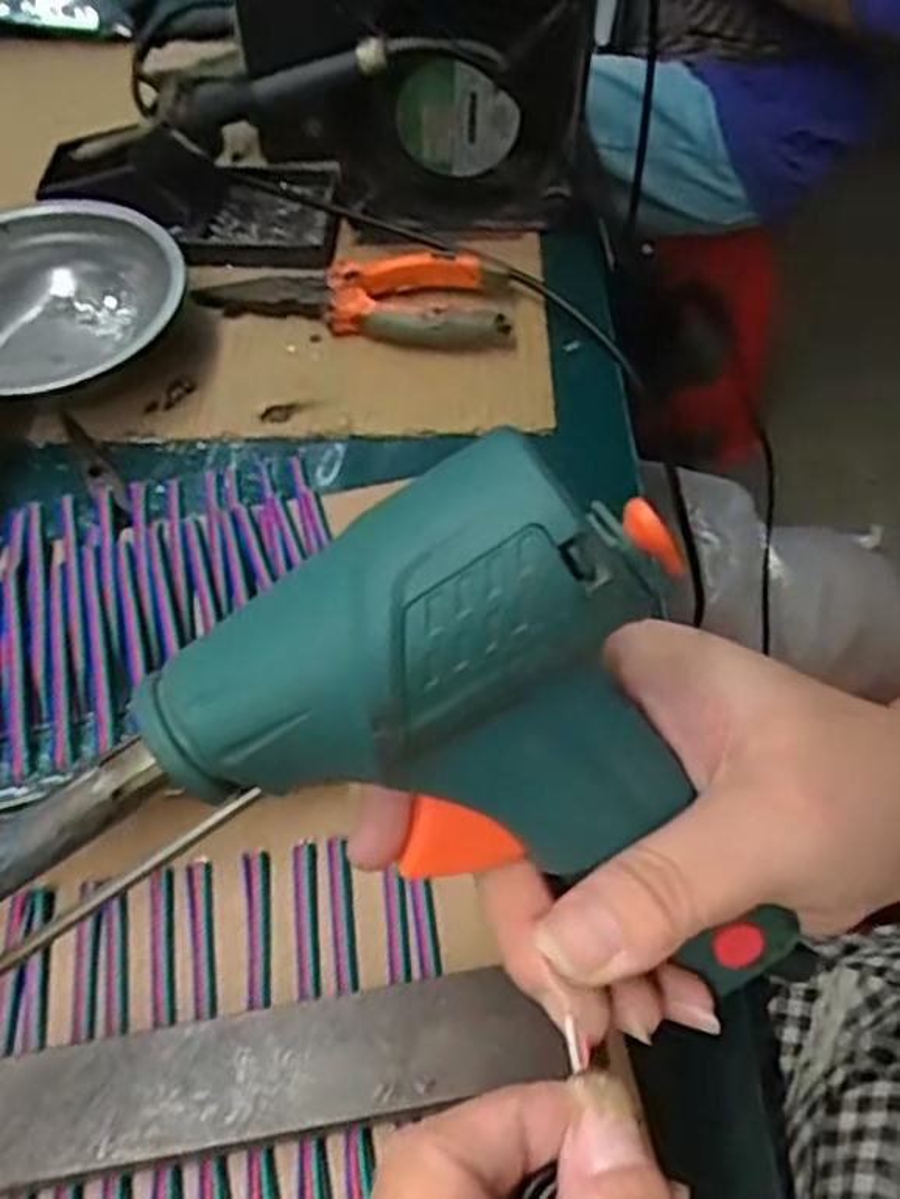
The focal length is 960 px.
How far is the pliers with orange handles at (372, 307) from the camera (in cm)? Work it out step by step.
Opposite edges: (196, 301), (503, 311)
Real size ≈ 15.1 cm
Size in pixels = √((503 - 196)² + (311 - 301)²) = 307 px
Distance from the camera = focal length × real size / size in pixels = 960 × 15.1 / 307 = 47.2 cm
